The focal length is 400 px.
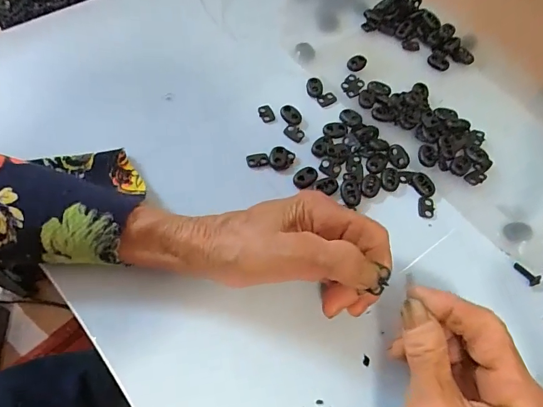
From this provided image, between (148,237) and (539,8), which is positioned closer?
(148,237)

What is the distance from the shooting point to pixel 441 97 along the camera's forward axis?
0.38 m

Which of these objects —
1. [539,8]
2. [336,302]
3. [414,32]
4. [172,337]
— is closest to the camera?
[336,302]

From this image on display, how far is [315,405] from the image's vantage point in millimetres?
254

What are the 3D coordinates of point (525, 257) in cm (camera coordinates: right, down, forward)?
(19.1, 4.1, 30.3)

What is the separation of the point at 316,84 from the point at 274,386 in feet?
0.86

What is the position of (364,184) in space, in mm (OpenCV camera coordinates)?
(77, -15, 332)

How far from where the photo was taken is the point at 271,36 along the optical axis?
42.4 centimetres

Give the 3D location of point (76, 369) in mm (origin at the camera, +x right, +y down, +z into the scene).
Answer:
(-189, 161, 391)

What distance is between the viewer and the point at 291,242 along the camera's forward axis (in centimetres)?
22.4

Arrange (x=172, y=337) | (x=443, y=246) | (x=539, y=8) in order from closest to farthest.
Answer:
(x=172, y=337) < (x=443, y=246) < (x=539, y=8)

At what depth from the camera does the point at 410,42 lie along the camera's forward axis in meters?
0.42

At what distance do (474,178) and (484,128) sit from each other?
2.43 inches

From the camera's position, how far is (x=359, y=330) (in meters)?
0.28

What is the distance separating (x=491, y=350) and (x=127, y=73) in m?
0.44

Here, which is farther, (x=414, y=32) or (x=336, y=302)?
(x=414, y=32)

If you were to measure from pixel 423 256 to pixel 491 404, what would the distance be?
127 millimetres

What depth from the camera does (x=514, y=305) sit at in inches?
11.49

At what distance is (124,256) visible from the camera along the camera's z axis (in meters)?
0.26

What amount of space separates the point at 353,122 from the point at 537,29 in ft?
1.50

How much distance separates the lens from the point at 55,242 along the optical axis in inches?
10.00

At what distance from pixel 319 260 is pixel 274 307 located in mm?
72

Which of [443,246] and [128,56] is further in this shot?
[128,56]
